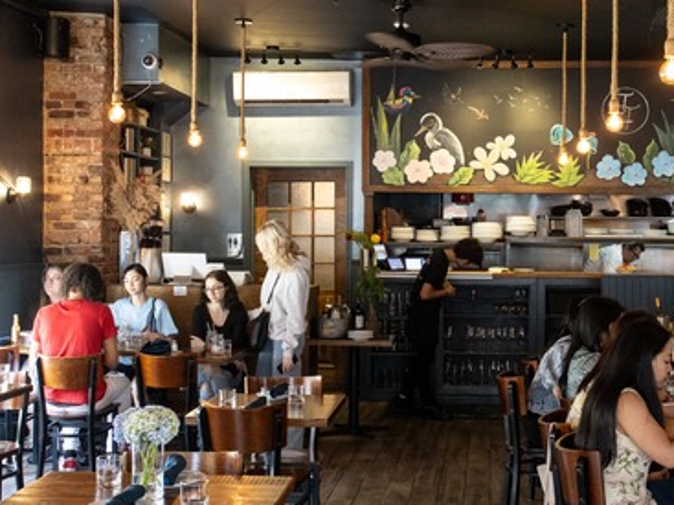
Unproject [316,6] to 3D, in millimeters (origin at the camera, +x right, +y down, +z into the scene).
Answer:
(-165, -2092, 9008)

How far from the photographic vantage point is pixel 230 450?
4671 millimetres

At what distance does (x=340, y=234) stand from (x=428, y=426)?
3251 millimetres

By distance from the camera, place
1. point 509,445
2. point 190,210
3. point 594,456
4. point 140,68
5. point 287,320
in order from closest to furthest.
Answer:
point 594,456 < point 509,445 < point 287,320 < point 140,68 < point 190,210

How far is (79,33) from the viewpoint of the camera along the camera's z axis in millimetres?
9328

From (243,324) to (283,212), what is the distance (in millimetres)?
4158

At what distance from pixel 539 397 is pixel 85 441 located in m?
3.02

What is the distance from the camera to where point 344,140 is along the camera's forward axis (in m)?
11.6

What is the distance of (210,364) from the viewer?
7415mm

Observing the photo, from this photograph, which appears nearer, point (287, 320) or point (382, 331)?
point (287, 320)

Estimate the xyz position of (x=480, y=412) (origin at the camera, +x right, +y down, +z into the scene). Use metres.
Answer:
(1.35, 1.50, 9.84)

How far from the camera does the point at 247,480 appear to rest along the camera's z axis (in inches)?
149

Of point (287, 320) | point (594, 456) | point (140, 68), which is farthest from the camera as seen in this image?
point (140, 68)

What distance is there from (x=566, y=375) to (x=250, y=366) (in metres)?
3.19

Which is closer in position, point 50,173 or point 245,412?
point 245,412

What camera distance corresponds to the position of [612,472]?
383cm

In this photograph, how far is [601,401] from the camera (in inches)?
152

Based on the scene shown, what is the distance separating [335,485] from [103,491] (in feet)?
12.2

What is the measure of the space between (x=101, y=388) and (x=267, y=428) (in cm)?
257

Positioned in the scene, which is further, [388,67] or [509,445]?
[388,67]

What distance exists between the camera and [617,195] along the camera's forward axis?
1138cm

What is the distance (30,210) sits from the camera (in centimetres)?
902

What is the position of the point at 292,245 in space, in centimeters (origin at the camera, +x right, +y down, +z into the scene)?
(-33, -6, 807)
